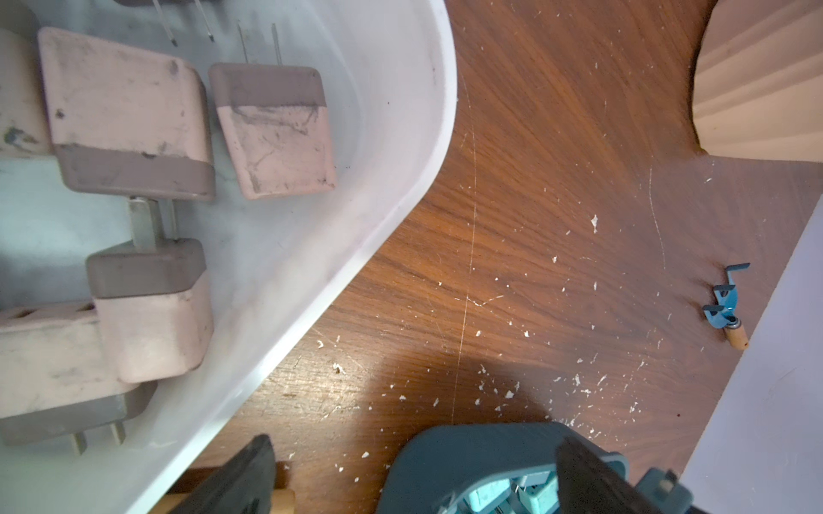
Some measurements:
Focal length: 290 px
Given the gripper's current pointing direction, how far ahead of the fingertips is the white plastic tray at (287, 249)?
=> The white plastic tray at (287, 249): 7 centimetres.
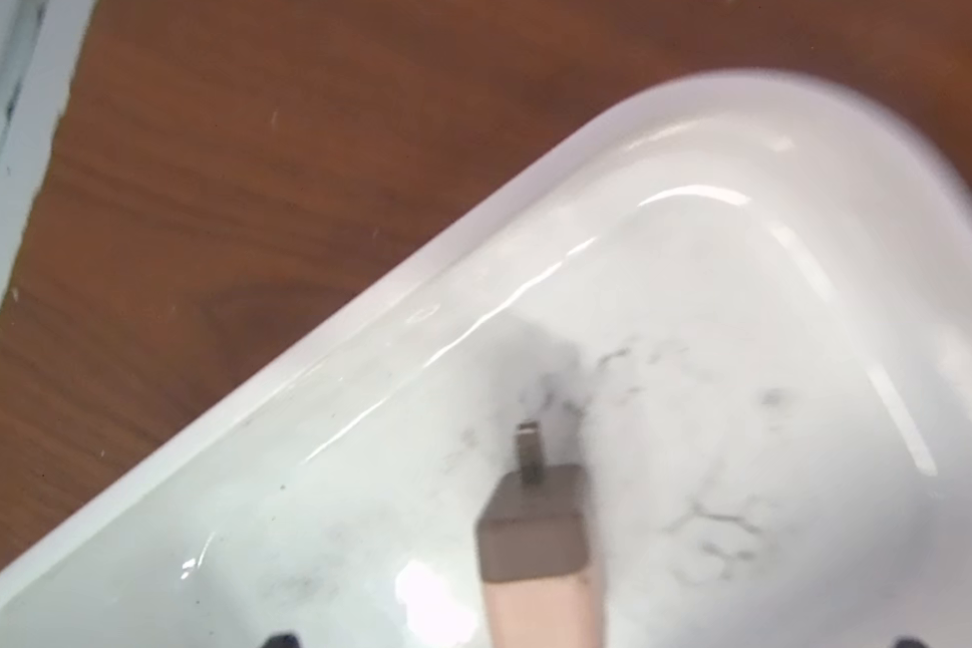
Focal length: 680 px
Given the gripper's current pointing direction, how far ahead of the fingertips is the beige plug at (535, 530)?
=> The beige plug at (535, 530): 6 centimetres.
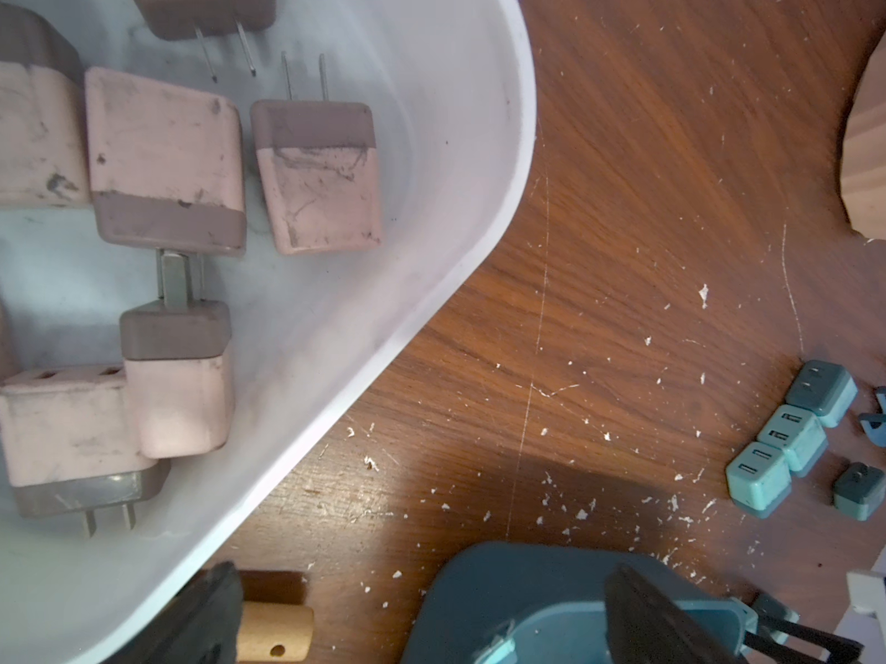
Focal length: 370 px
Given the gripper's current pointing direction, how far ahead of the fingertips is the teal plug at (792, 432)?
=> The teal plug at (792, 432): 18 centimetres.
